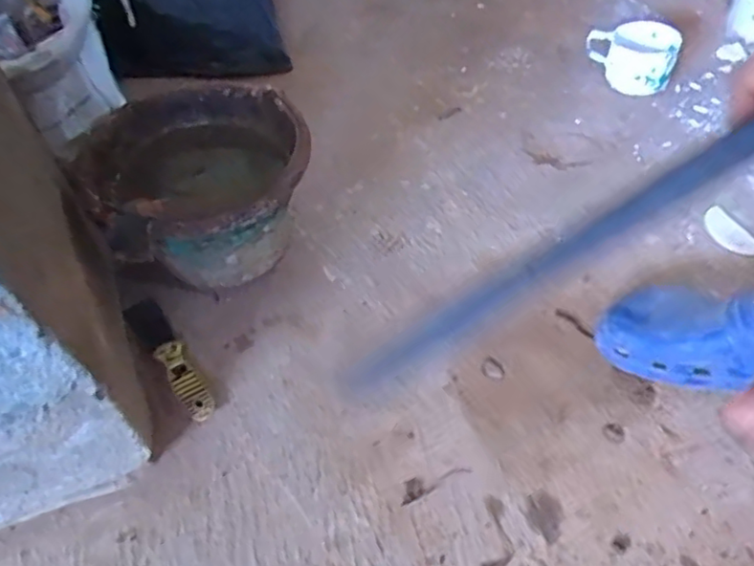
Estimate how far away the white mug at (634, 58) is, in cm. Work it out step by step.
Opposite edges: (585, 45), (682, 45)
Physical size across the view: about 15.3 cm
Size in the image = 682 - 585 = 97 px
Focal length: about 640 px
Depth = focal length * physical size / size in the image = 640 * 15.3 / 97 = 100.9 cm
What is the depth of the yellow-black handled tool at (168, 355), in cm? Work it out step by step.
Opposite edges: (136, 304), (210, 415)
Physical size across the view: about 15.3 cm
Size in the image = sqrt((210 - 136)^2 + (415 - 304)^2) = 133 px
Depth = focal length * physical size / size in the image = 640 * 15.3 / 133 = 73.6 cm
